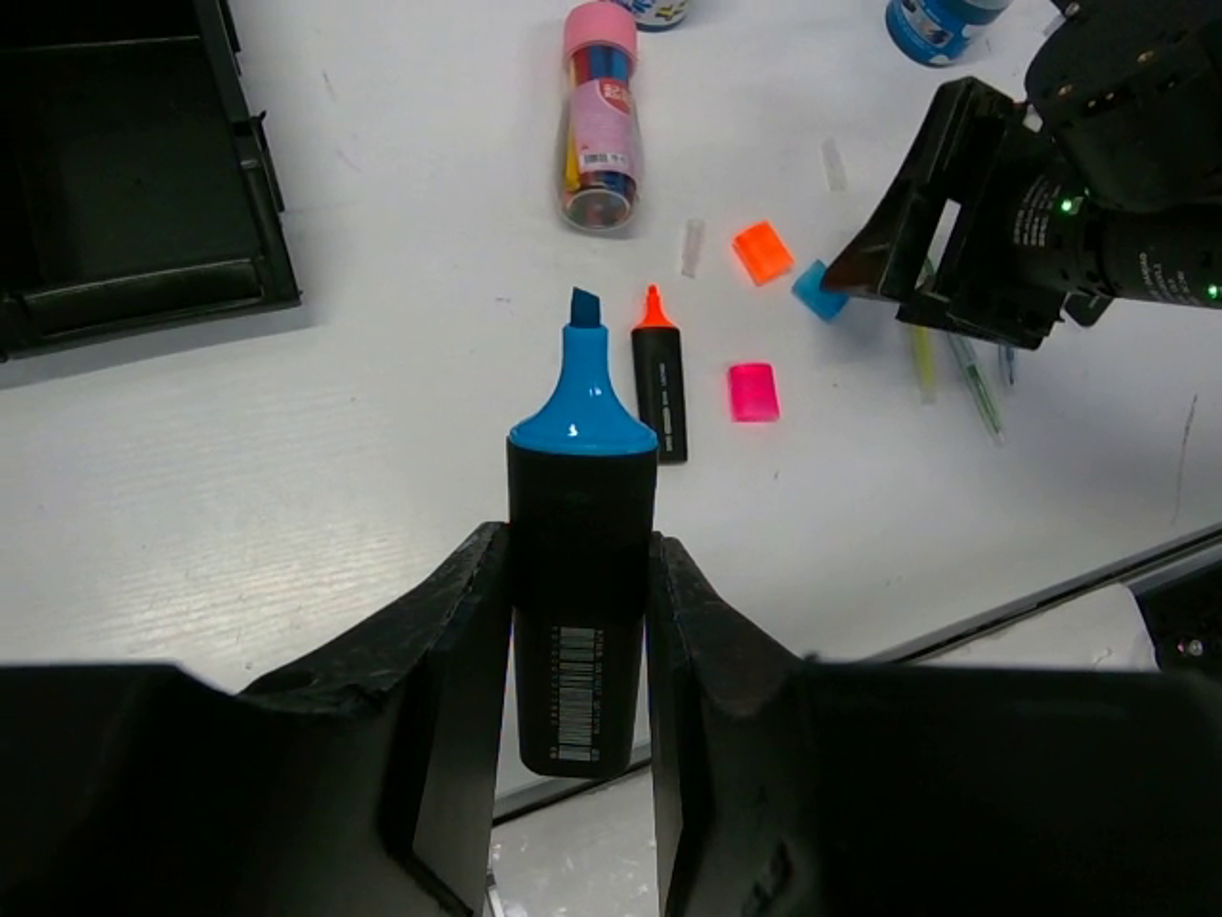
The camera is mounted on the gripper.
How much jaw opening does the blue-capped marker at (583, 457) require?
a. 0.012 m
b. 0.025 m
b. 0.025 m
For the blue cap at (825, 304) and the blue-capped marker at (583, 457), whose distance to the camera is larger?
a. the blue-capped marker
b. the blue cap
b. the blue cap
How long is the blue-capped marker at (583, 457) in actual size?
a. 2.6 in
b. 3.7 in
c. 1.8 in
b. 3.7 in
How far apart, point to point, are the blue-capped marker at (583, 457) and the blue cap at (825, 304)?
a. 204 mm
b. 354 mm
b. 354 mm
